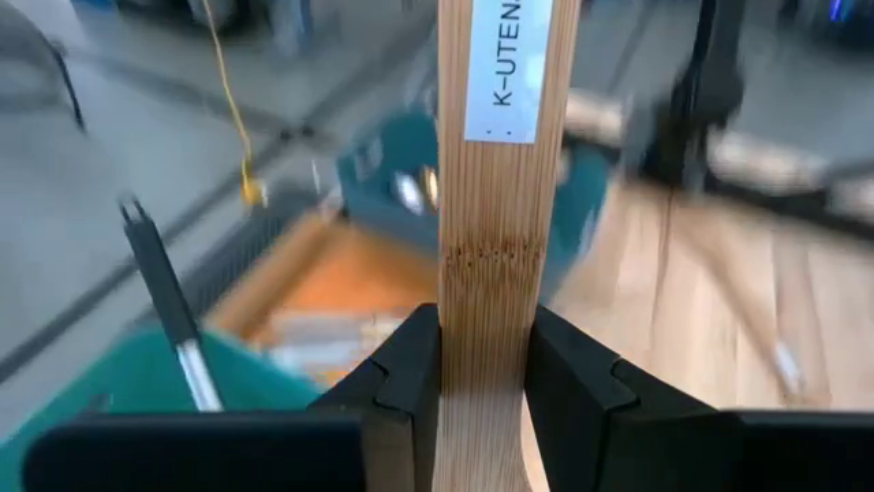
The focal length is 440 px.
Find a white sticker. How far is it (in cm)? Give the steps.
Location: (489, 73)
Edges: (470, 67), (543, 72)
Size in the image = √((543 - 470)² + (72 - 67)²) = 73 px
True size ≈ 1.2 cm
Depth = focal length · true size / size in the image = 440 · 1.2 / 73 = 7.2 cm
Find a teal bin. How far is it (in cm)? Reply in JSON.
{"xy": [131, 383], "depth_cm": 33.3}
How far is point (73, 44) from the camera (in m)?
2.548
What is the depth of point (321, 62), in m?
2.641
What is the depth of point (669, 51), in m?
2.948
